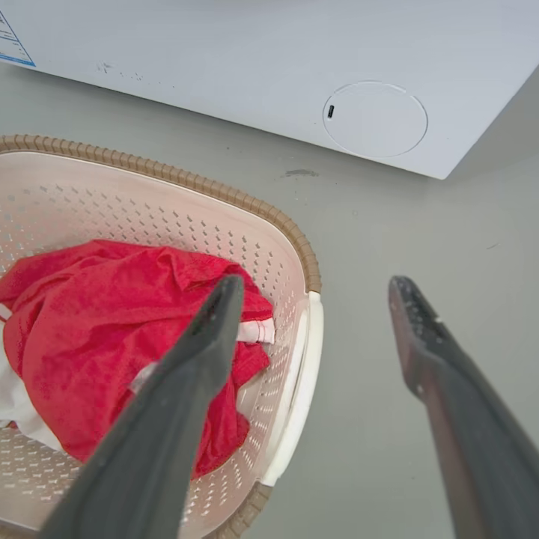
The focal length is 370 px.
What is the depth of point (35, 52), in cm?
43.6
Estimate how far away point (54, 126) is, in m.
0.470
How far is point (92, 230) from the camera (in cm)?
36.7
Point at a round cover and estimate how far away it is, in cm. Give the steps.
Pixel: (376, 120)
Endpoints: (324, 107), (426, 133)
Size in pixels = √((426 - 324)² + (133 - 107)²) = 105 px
Physical size ≈ 11.8 cm
Distance from the camera = focal length × physical size / size in pixels = 370 × 11.8 / 105 = 41.6 cm
